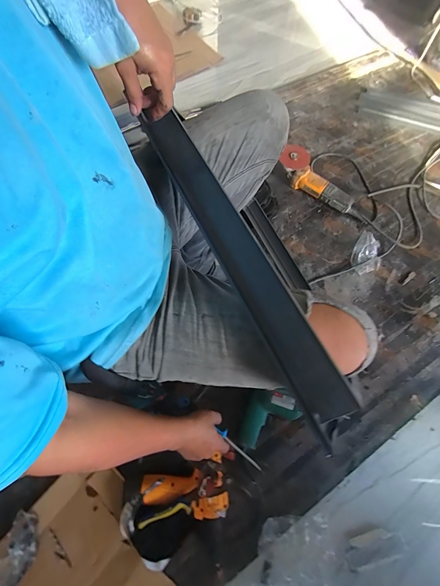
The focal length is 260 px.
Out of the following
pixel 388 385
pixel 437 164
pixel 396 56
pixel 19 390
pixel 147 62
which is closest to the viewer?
pixel 19 390

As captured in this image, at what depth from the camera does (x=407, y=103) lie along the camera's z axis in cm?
118.4

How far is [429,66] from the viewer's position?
1.273 m

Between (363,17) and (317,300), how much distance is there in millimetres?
1946

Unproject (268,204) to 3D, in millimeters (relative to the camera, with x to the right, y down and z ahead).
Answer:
(168, -306, 904)

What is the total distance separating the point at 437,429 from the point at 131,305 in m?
0.794

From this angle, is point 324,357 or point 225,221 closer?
point 324,357

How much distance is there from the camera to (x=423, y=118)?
110.1cm

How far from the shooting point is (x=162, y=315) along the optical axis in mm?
360

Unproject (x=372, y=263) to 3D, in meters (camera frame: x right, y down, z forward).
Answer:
(0.471, -0.090, 0.813)

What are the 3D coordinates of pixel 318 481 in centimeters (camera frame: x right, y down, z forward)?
(22.5, 43.2, 60.2)

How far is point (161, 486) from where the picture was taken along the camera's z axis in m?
0.539

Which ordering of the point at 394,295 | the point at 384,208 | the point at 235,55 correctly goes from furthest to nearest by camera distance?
the point at 235,55 > the point at 384,208 > the point at 394,295

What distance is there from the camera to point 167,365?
363mm

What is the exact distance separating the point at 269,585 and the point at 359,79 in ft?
5.886

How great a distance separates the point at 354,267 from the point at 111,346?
741 mm

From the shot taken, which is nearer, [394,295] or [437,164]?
[394,295]

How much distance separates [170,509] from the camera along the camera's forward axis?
51.1 cm

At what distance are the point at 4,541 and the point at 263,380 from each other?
63.7 centimetres

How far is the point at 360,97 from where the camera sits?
1142mm

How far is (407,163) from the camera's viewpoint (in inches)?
39.83

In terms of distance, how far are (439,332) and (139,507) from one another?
863 mm

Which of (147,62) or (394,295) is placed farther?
(394,295)
